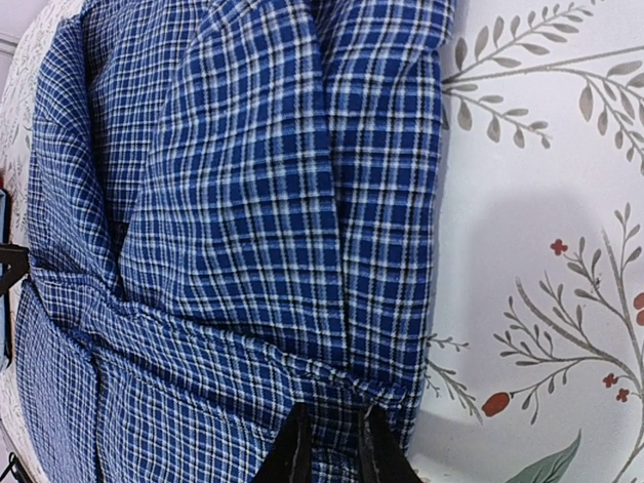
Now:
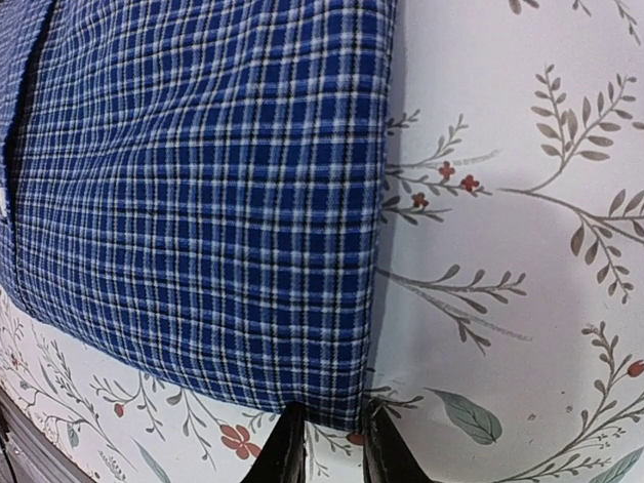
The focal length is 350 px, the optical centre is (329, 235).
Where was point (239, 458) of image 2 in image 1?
out of view
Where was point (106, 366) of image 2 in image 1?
out of view
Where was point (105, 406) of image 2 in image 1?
out of view
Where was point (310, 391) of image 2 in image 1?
moved
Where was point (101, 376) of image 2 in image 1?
out of view
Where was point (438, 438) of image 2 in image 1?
out of view
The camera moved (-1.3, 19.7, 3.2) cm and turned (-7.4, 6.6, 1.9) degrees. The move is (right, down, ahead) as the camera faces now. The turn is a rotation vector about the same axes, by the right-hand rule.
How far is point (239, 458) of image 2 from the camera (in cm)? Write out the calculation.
In image 1: out of view, so can't triangulate
Depth ≈ 11.5 cm
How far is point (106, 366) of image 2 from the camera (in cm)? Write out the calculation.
In image 1: out of view, so can't triangulate
Depth ≈ 13.8 cm
